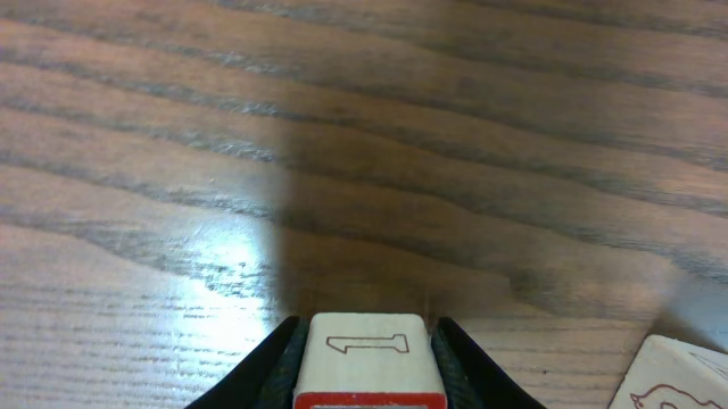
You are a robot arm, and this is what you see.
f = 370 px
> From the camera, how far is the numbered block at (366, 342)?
About 82 mm
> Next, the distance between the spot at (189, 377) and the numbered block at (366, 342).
About 56 mm
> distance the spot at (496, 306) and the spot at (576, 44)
About 68 mm
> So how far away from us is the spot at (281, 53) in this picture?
About 84 mm
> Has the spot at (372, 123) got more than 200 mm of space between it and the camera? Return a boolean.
False
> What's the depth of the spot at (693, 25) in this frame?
About 85 mm
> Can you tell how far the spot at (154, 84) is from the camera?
About 85 mm
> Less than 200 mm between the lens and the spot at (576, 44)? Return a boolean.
True
